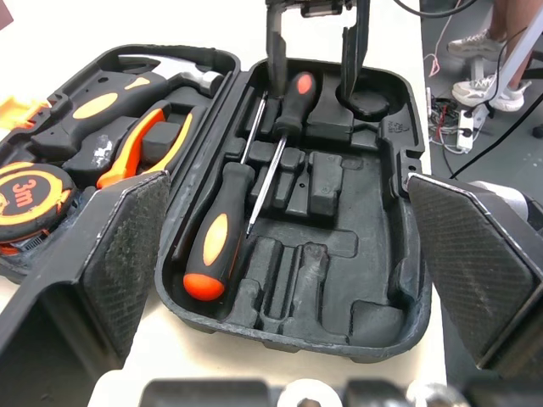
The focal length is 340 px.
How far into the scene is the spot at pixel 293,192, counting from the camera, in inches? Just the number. 9.1
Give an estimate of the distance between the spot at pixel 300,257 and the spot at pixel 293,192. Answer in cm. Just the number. 5.0
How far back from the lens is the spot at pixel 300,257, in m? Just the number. 0.201
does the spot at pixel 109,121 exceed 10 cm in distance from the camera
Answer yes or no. yes
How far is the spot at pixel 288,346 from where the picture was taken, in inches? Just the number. 6.4
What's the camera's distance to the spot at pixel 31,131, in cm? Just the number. 24.7
